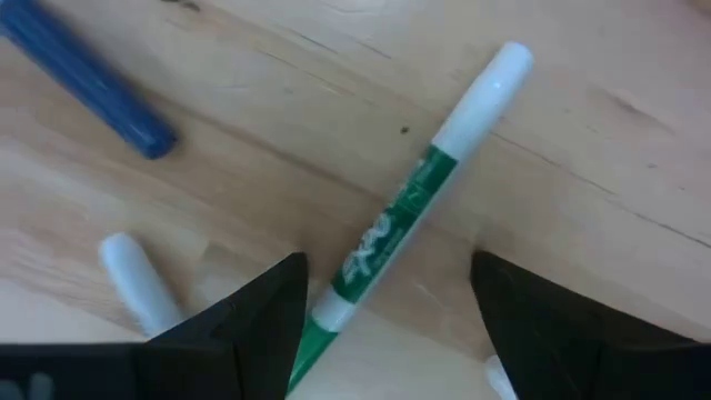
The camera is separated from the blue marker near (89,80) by 9 cm.
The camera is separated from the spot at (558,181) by 10 cm.
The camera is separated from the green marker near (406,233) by 10 cm.
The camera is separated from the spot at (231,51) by 9 cm.
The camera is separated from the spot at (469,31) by 9 cm.
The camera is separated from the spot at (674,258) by 10 cm.
